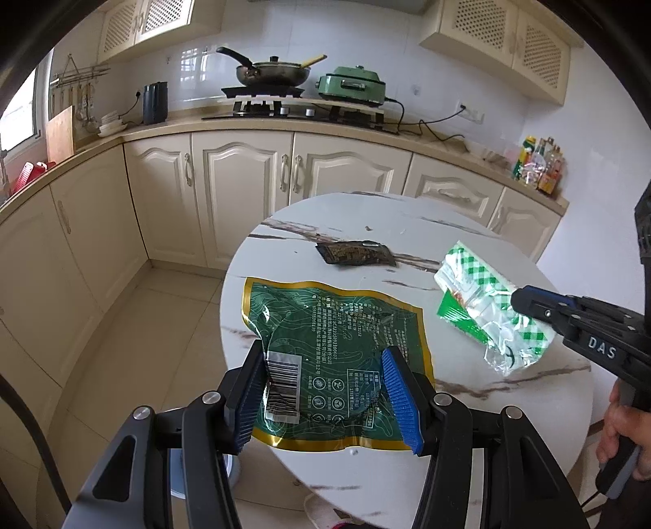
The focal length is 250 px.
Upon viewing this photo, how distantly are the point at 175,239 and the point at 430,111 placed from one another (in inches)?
56.76

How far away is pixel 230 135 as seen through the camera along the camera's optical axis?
2.393 ft

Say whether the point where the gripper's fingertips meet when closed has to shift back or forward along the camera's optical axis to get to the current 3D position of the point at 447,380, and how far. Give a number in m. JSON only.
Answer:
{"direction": "forward", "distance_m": 0.065}

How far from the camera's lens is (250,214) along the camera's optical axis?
3.087 ft

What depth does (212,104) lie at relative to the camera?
3.504 ft

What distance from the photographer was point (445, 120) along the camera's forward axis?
1.04m

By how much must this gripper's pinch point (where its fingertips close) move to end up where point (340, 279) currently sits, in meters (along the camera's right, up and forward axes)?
(0.015, 0.042, 0.146)

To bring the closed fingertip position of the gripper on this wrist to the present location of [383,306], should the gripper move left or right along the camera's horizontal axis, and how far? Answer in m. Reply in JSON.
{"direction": "right", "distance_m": 0.031}

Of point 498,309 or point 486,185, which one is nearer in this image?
point 498,309

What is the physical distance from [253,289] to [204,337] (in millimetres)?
964

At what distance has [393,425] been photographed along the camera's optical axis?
100 millimetres

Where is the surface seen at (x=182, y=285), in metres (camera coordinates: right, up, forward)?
(-0.732, 0.003, 1.141)

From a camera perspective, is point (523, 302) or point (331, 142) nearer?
point (523, 302)

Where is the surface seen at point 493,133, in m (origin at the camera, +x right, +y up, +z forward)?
(0.950, 0.870, 1.028)

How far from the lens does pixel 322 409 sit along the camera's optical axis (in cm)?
10.0

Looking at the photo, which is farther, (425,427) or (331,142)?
(331,142)

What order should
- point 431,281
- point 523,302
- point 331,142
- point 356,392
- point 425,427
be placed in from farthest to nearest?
1. point 331,142
2. point 431,281
3. point 523,302
4. point 356,392
5. point 425,427

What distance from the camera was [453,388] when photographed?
0.623ft

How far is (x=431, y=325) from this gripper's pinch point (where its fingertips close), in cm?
15.5

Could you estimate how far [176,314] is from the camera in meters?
1.01

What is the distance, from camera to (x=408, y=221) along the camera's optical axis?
1.341ft

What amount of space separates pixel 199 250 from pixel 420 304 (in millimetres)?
1096

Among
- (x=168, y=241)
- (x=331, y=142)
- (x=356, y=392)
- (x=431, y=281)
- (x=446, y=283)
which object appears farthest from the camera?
(x=168, y=241)

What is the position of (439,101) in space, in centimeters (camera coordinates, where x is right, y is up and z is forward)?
(58.8, 96.4, 98.0)

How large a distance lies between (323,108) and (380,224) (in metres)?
0.86

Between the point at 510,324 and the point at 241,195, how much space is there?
93.9 cm

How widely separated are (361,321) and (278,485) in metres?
0.75
